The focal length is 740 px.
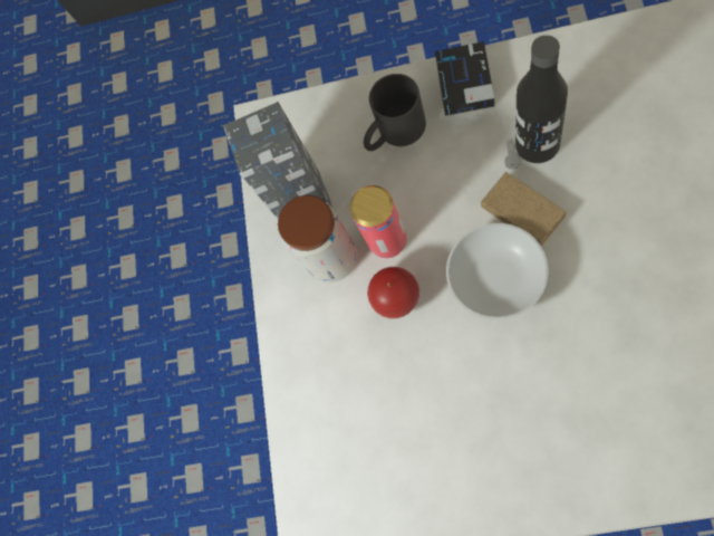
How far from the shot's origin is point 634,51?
3.357ft

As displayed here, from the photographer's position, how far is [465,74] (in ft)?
3.384

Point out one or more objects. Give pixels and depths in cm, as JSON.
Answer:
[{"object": "can", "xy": [378, 221], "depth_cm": 88.0}, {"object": "jar", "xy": [317, 238], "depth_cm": 87.4}, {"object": "box", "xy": [522, 208], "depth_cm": 96.7}, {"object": "bottle", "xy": [541, 104], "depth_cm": 86.2}]

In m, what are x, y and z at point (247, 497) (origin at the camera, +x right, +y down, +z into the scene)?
(-0.278, 0.579, 1.874)

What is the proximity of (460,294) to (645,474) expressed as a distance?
303mm

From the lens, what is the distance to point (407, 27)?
218.4 cm

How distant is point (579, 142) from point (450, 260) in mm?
246

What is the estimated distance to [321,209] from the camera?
88.4 cm

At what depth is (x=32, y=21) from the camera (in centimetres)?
247.1

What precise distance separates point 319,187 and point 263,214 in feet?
0.456

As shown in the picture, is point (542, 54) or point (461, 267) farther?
point (461, 267)

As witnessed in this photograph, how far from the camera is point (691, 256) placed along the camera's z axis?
36.55 inches

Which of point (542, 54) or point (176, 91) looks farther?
point (176, 91)

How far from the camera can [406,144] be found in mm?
1045

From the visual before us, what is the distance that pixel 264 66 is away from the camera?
7.352ft

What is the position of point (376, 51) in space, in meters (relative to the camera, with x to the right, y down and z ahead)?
(0.057, -0.634, 2.180)

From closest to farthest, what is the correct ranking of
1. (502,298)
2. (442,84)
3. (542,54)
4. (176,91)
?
(542,54) < (502,298) < (442,84) < (176,91)

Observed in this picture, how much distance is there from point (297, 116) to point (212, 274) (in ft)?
3.458
